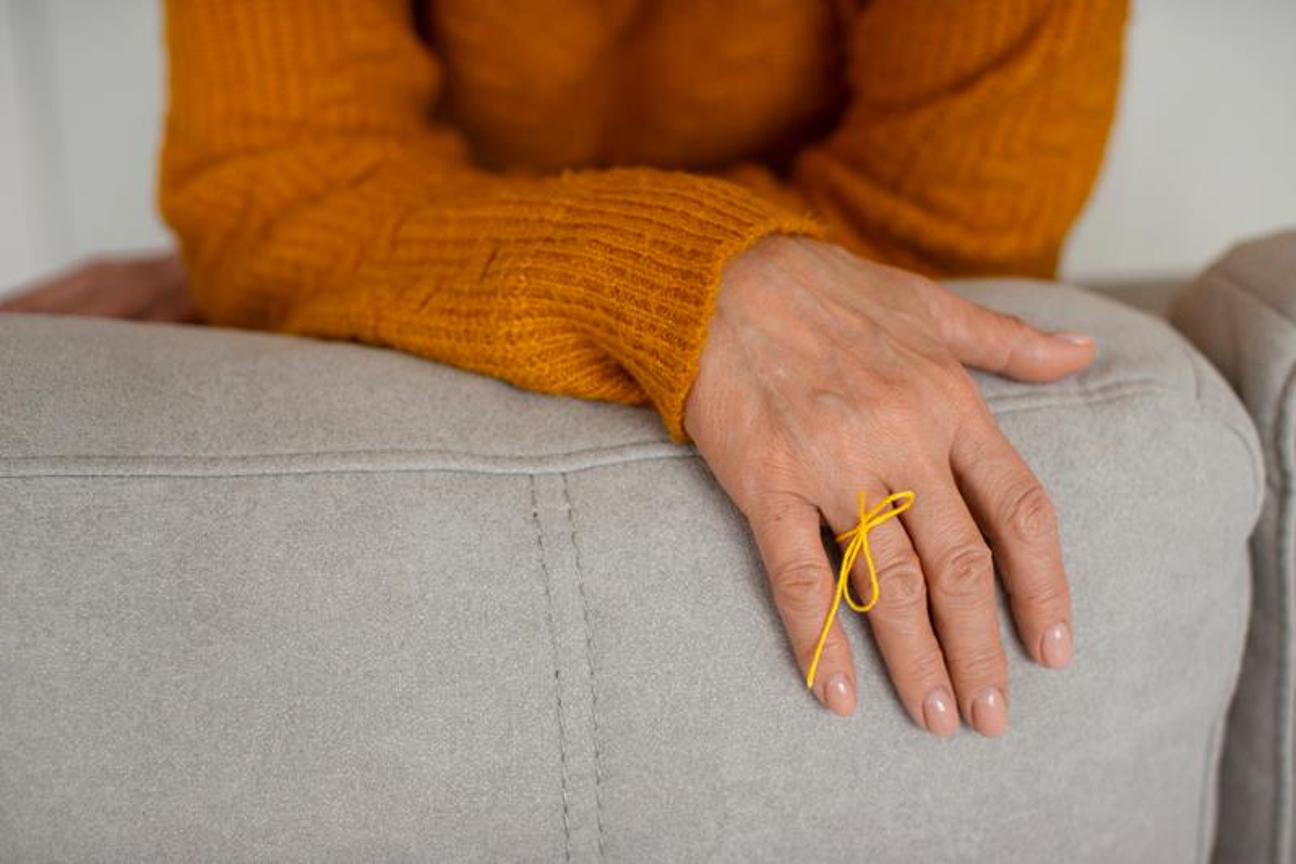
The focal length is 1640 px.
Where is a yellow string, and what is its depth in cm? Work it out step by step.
Pixel: (850, 561)
Endpoints: (806, 688), (889, 495)
Size in pixels = √((889 − 806)² + (688 − 495)²) = 210 px
Actual size ≈ 6.3 cm
Depth = focal length × actual size ÷ size in pixels = 1640 × 6.3 ÷ 210 = 49.2 cm
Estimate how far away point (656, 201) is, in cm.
54.5
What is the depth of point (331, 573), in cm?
48.1
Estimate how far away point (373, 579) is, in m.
0.48
